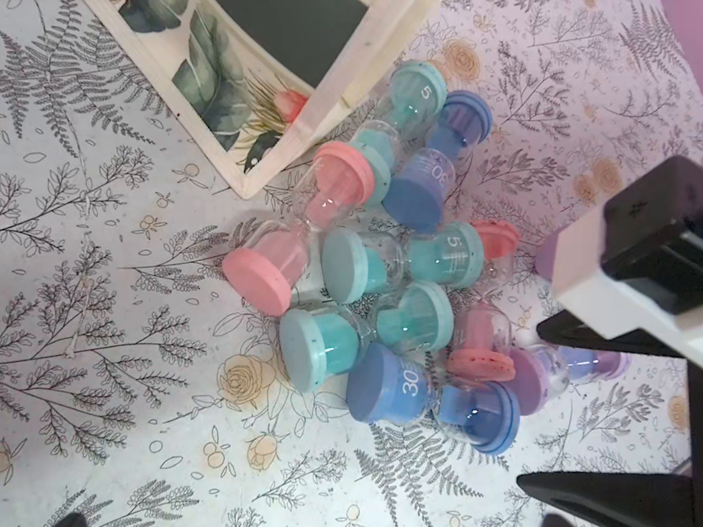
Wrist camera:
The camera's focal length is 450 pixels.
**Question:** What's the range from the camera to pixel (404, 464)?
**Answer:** approximately 285 mm

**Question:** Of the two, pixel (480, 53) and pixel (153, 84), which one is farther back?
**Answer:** pixel (480, 53)

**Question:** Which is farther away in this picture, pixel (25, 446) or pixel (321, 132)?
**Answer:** pixel (321, 132)

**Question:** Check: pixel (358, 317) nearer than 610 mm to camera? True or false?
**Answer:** true

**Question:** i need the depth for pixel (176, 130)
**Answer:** approximately 273 mm

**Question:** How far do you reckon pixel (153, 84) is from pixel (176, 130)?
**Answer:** approximately 30 mm

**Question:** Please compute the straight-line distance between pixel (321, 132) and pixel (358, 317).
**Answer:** approximately 106 mm

